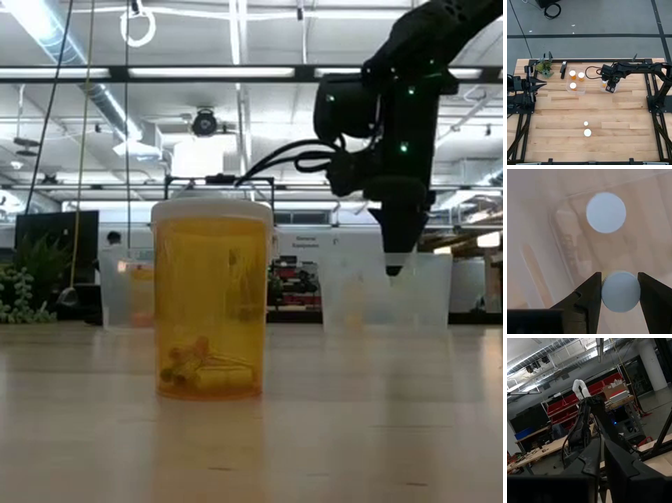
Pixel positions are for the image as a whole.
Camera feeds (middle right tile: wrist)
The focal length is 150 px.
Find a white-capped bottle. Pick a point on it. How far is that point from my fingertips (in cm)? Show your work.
Where the fingertips would meet: pixel (622, 278), depth ~ 10.9 cm
White-capped bottle: pixel (620, 291), depth ~ 9.1 cm
Forward = object depth - fingertip depth = 9.1 - 10.9 = -1.8 cm
Right of the fingertips ~ -0.3 cm
Down from the fingertips ~ 0.5 cm
Total distance = sqrt(forward**2 + right**2 + down**2) = sqrt((-1.8)**2 + (-0.3)**2 + 0.5**2) = 1.9 cm
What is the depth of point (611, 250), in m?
0.172
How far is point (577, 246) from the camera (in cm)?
16.6
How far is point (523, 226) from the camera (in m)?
0.156
